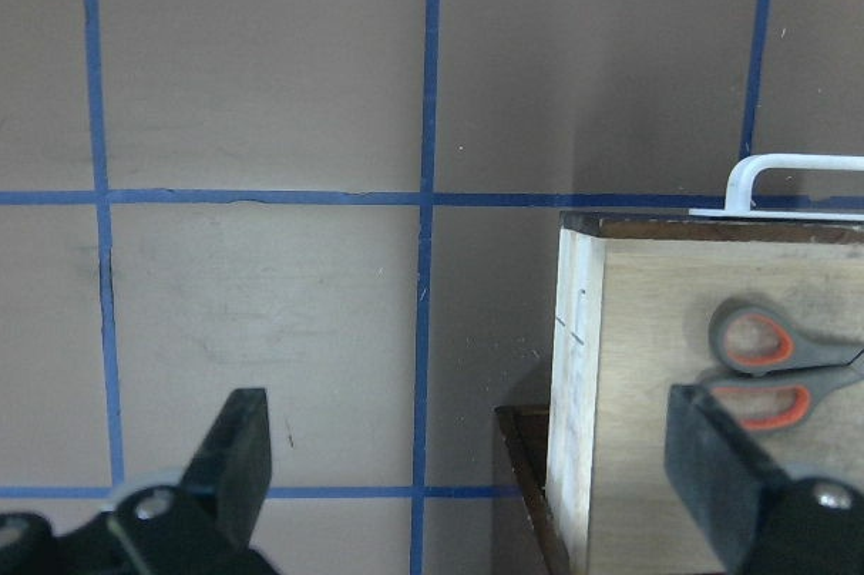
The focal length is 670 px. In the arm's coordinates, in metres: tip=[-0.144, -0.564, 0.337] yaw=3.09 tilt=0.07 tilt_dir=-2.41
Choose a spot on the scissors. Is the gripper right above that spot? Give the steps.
Scissors: pixel (789, 369)
Where the gripper would land: (422, 213)
Error right in the image ≈ 0.215 m
Error up in the image ≈ -0.084 m
Image right, in the arm's axes = (cos(yaw), sin(yaw)) = (cos(3.09), sin(3.09)) = (-0.999, 0.052)
Image up, in the arm's axes = (-sin(yaw), cos(yaw)) = (-0.052, -0.999)
Move = error right * image right + error up * image up = 0.215 * (-0.999, 0.052) + (-0.084) * (-0.052, -0.999) = (-0.210, 0.095) m
Target = tip + move = (-0.144, -0.564) + (-0.210, 0.095) = (-0.354, -0.469) m
Distance to move = sqrt((-0.210)^2 + 0.095^2) = 0.230 m
Lined up (within 0.02 m)? 0.230 >= 0.02, so no
